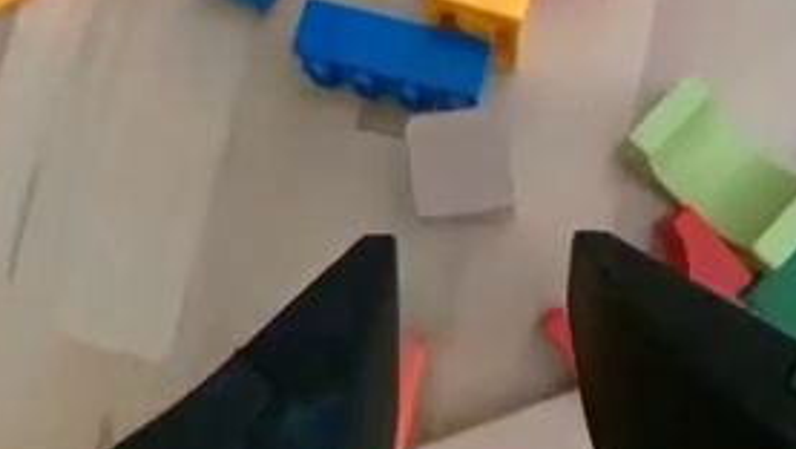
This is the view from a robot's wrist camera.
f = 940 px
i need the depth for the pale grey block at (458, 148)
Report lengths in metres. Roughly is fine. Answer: 0.32m.
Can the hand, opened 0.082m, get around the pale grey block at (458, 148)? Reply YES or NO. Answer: YES.
